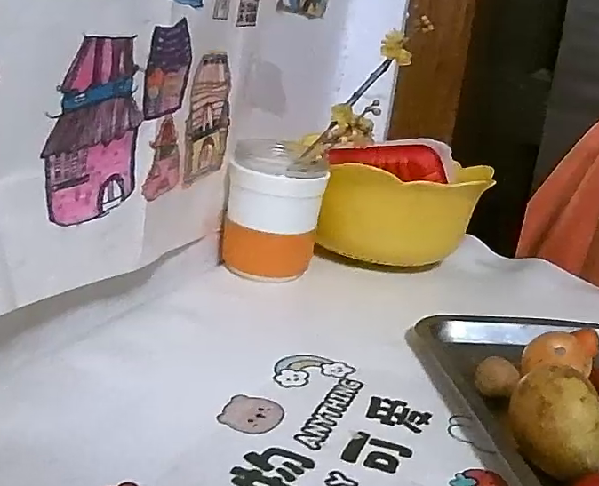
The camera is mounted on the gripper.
From where this photo was taken, how far away is pixel <335, 240>? Answer: 62.6 cm
Is pixel <587, 335> more remote from the camera than pixel <16, 306>? Write 1 for yes and 0 for no. Answer: 1
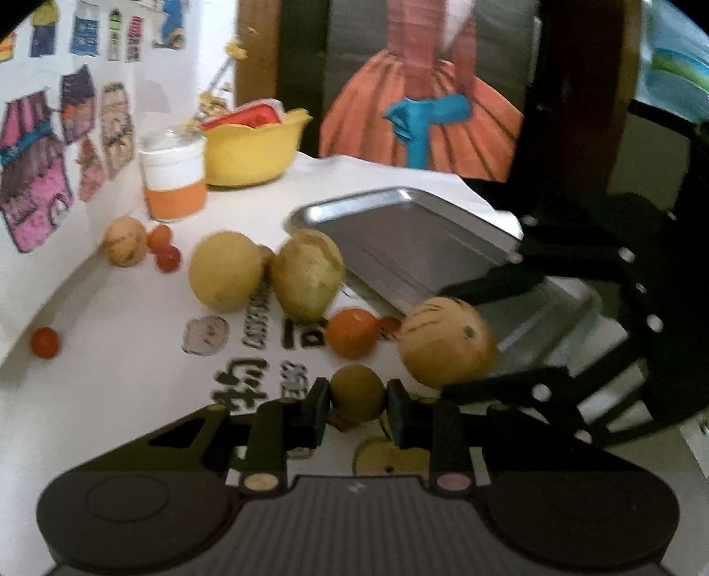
From where this photo was taken, how far away is pixel <330, 372>? Answer: 20.0 cm
Is pixel <391, 48> more remote from the camera than pixel <254, 98>? Write 1 for yes and 0 for no. Answer: 1
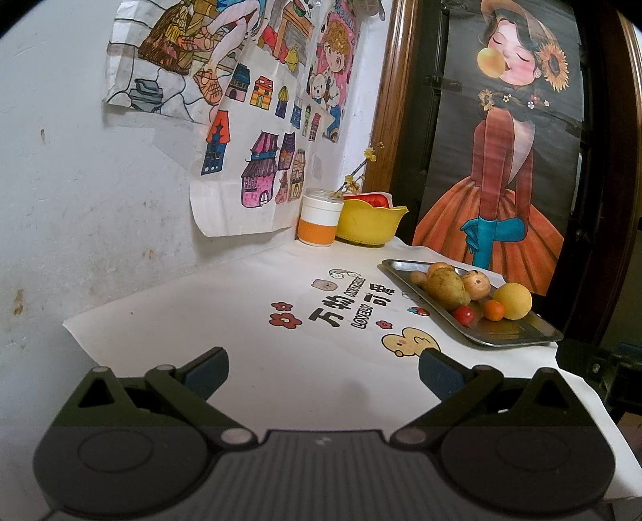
From where this photo was taken, how far away is pixel <81, 258>? Answer: 18.7 cm
Is pixel <161, 93> more remote from the camera than pixel <442, 244>? Write 1 for yes and 0 for no. Answer: 0
